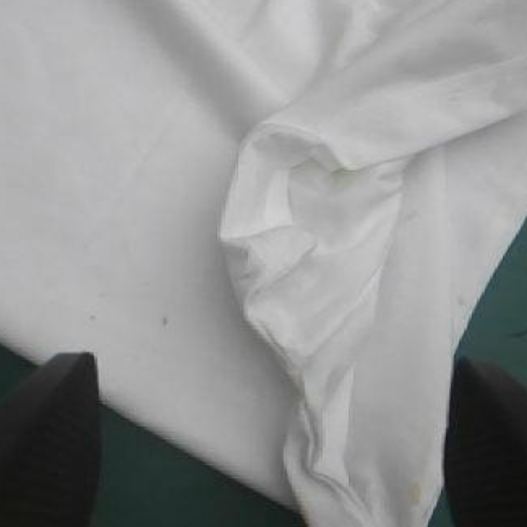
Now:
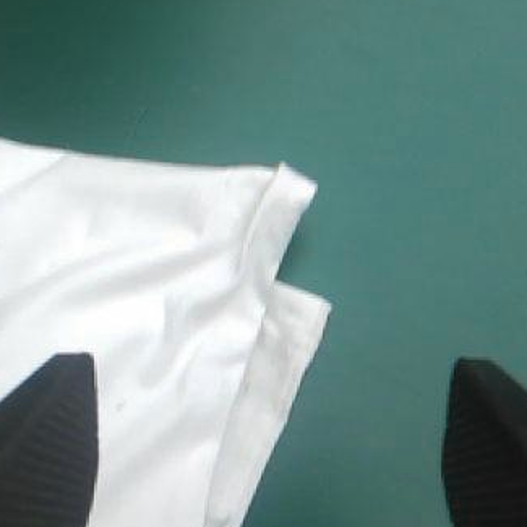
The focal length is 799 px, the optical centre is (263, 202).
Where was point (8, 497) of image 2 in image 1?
on the gripper
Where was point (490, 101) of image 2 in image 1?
out of view
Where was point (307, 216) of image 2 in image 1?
out of view
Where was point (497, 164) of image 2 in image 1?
out of view
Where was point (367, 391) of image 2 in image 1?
out of view
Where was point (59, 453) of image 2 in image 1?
on the gripper
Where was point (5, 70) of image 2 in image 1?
out of view
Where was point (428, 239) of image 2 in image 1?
out of view
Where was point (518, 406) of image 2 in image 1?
on the gripper
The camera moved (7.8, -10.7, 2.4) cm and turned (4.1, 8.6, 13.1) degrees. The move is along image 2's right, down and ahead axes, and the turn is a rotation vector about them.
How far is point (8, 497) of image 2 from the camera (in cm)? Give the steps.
Match in image 1: it moves with the camera, so can't triangulate
Depth by eye: about 8.5 cm
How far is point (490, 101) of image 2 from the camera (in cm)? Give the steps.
Match in image 1: out of view, so can't triangulate
Depth by eye: about 34.5 cm
